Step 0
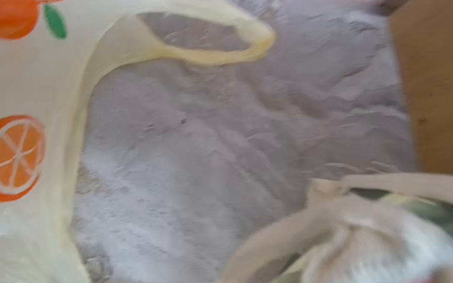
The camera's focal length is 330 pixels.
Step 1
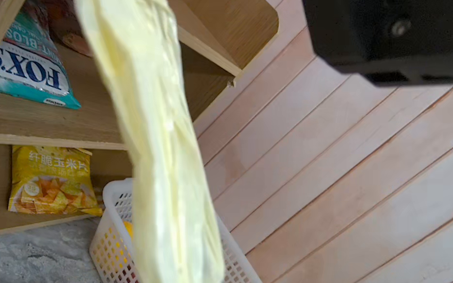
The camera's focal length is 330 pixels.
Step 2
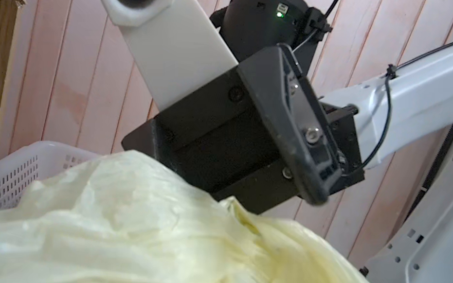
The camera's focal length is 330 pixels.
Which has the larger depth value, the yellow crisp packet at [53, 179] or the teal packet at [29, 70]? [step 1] I think the yellow crisp packet.
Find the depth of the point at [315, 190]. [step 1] About 626 millimetres.
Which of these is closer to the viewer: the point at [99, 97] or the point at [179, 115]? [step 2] The point at [179, 115] is closest.
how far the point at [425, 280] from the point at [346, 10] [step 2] Close to 467 millimetres.
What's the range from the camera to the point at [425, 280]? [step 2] 344 millimetres or so.
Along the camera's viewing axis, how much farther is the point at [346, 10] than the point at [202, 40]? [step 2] The point at [346, 10] sits 493 millimetres further back.
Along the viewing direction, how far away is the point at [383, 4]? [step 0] I'd say 486 millimetres.
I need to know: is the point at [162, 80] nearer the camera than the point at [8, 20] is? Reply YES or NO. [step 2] YES
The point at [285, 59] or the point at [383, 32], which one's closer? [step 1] The point at [383, 32] is the nearer one.
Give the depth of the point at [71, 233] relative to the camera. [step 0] 234 millimetres or so.
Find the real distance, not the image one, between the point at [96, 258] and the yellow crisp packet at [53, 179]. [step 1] Roughly 122 millimetres.
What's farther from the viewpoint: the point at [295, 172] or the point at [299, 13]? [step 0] The point at [299, 13], I'd say.
